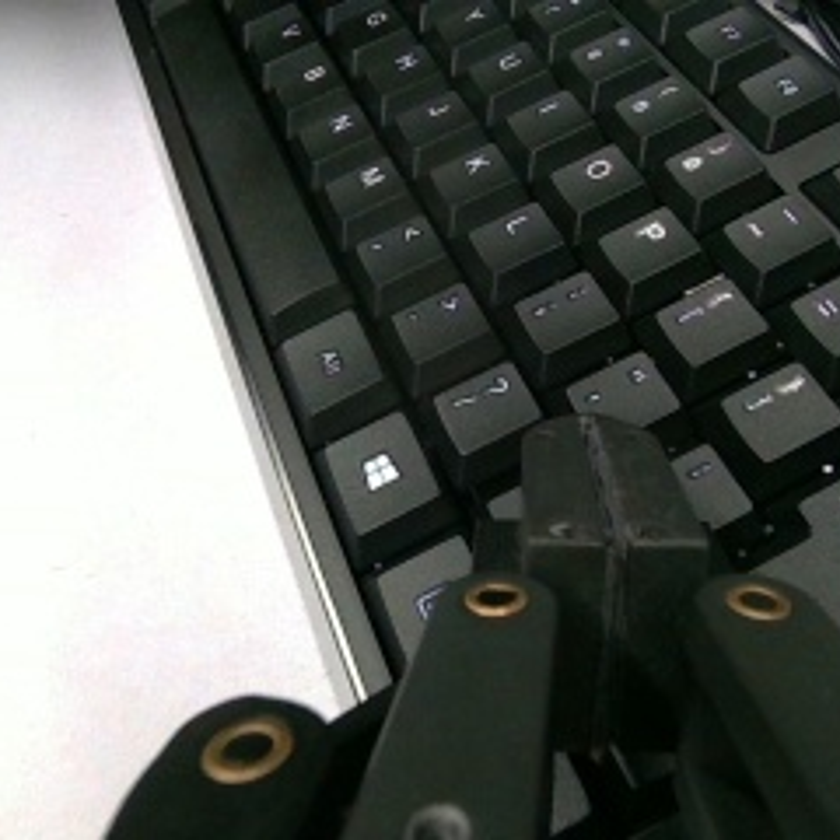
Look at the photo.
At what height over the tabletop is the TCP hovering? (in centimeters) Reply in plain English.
The tips are 2.1 cm up.
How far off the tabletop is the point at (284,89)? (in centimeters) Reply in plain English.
It's 1.8 cm up.
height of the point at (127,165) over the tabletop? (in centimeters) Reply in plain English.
Its height is 0.0 cm.
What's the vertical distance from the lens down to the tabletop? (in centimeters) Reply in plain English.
It's 12.3 cm up.
